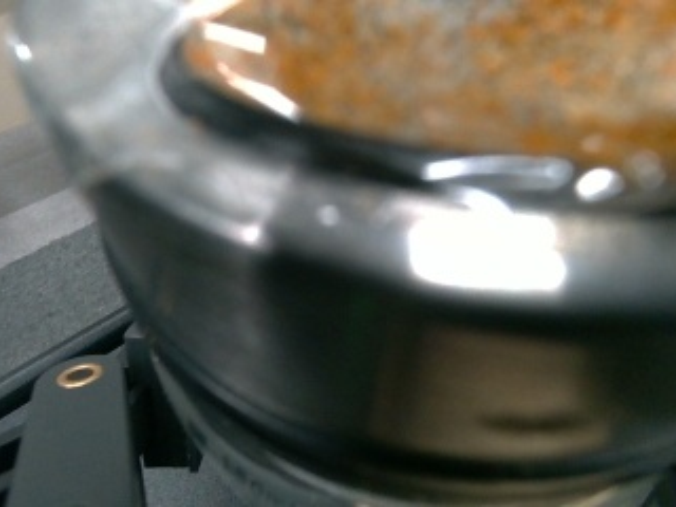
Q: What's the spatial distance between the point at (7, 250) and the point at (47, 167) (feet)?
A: About 1.6 ft, straight-line.
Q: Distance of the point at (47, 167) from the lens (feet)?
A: Somewhere near 6.9 ft.
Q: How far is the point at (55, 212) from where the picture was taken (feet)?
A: I'd estimate 6.4 ft.
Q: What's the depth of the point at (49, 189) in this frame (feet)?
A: It's 6.6 ft away.
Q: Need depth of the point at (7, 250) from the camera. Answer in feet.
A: The depth is 5.9 ft.
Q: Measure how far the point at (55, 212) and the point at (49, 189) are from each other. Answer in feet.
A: My estimate is 0.5 ft.
